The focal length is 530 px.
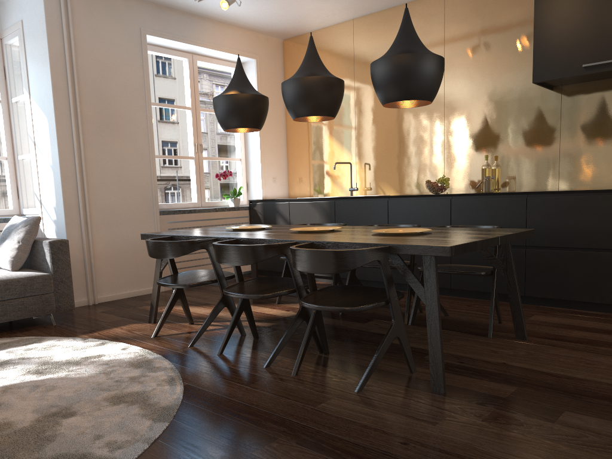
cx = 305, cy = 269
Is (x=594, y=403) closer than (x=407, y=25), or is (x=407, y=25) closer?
(x=594, y=403)

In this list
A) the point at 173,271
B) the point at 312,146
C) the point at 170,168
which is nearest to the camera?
the point at 173,271

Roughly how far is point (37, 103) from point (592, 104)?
15.5ft

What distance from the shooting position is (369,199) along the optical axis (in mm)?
5061

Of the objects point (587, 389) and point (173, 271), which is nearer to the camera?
point (587, 389)

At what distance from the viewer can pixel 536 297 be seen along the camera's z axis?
4156mm

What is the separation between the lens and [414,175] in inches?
215

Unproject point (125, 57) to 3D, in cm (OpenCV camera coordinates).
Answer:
(-168, -197, 491)

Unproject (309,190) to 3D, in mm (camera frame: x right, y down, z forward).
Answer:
(47, -953, 6434)

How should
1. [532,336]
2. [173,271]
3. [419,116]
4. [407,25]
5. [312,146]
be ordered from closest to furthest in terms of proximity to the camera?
[407,25] < [532,336] < [173,271] < [419,116] < [312,146]

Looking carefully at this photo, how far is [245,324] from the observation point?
387cm

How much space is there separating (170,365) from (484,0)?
421 cm

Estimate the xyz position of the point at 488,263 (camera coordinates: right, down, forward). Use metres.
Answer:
(1.50, -0.05, 4.34)

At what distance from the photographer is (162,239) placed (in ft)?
11.9

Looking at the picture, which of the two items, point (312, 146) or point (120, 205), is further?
point (312, 146)

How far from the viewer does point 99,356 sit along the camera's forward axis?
124 inches

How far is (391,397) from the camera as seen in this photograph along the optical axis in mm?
2402

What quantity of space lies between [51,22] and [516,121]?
4.08m

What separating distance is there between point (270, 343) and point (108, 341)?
3.56 ft

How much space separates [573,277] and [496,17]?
247 cm

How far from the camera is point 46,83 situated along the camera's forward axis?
14.7 ft

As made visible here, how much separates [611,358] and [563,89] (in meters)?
2.62

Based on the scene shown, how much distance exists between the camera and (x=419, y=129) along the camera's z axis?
5367 mm
